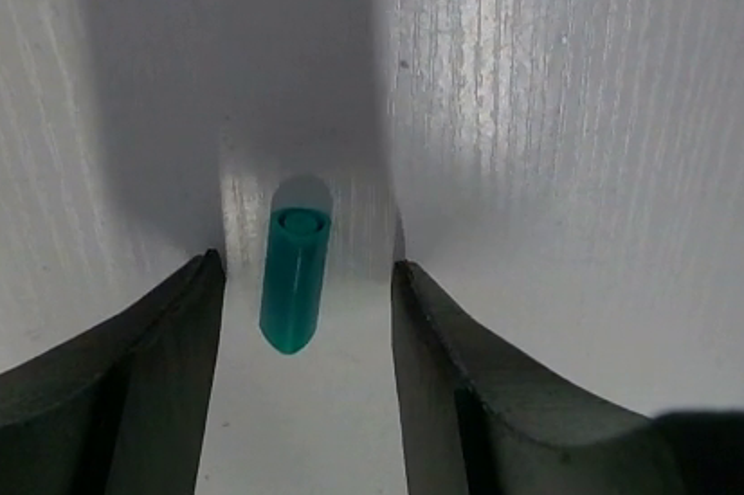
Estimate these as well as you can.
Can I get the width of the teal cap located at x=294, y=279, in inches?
The teal cap located at x=294, y=279: about 0.5 inches.
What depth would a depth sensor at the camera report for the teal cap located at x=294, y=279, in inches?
Close to 5.6 inches.
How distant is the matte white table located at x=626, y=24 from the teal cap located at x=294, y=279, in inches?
Close to 3.1 inches.
